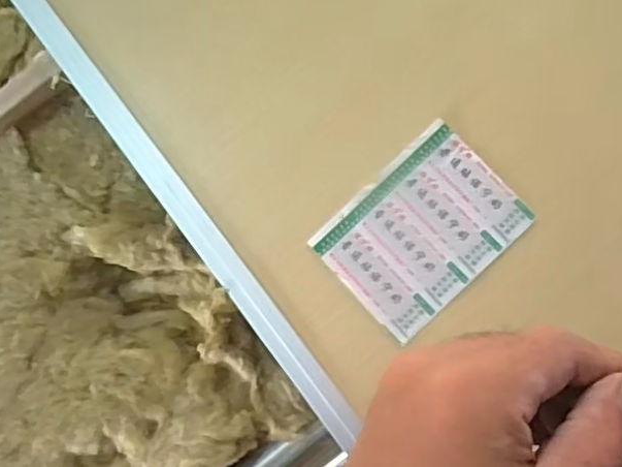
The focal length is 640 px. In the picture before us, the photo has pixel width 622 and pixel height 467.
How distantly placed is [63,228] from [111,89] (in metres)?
0.096

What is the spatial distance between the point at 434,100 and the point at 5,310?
0.304m

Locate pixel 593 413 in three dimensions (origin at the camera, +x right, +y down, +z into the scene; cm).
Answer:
(9.9, 6.3, 21.8)

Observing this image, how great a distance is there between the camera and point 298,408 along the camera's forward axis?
387 millimetres

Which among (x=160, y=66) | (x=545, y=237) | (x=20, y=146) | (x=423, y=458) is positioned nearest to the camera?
(x=423, y=458)

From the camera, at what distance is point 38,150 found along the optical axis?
1.424 feet

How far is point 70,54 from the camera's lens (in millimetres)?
408

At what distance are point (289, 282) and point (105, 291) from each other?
5.45 inches

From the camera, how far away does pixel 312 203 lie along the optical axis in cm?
37.1

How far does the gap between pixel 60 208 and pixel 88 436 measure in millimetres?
146

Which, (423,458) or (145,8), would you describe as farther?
(145,8)

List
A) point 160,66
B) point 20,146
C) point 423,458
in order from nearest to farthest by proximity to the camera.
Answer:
point 423,458, point 160,66, point 20,146

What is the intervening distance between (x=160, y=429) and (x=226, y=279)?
104 mm

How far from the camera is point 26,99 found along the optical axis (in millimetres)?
426

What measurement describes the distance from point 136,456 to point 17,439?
78mm

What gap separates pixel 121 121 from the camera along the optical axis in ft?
1.308

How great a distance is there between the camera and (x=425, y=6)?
0.375 meters

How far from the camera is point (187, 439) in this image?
0.389 meters

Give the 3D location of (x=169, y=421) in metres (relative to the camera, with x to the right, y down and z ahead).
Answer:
(-0.087, 0.115, 0.398)

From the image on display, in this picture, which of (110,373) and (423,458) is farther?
(110,373)

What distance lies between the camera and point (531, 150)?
1.169 feet

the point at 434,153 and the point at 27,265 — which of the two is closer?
the point at 434,153

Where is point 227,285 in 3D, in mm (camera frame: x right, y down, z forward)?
(-49, 31, 380)
